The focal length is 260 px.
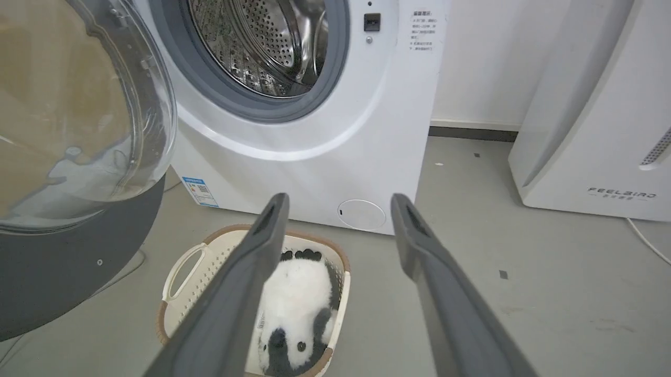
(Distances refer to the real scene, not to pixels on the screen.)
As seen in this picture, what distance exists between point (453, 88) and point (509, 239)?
510 mm

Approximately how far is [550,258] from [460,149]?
45.0 cm

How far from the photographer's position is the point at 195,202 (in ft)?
2.696

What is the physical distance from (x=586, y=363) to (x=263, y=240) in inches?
25.77

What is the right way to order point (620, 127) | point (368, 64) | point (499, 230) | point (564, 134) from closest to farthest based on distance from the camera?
point (368, 64), point (620, 127), point (564, 134), point (499, 230)

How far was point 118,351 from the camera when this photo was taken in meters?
0.507

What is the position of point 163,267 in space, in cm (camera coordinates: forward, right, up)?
(65.2, -43.8, -21.0)

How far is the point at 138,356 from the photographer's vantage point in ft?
1.632

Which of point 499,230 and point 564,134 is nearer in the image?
point 564,134

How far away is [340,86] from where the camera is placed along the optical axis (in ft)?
1.389

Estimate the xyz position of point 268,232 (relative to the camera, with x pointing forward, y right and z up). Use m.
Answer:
(0.089, -0.023, -0.016)

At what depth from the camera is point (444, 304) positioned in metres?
0.068

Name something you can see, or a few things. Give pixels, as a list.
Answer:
- door (68, 251)

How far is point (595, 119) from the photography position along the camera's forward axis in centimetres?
47.4

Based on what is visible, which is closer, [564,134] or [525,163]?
[564,134]

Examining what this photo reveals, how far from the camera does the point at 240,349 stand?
0.064 m

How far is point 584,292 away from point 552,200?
228mm

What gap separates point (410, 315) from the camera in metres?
0.519
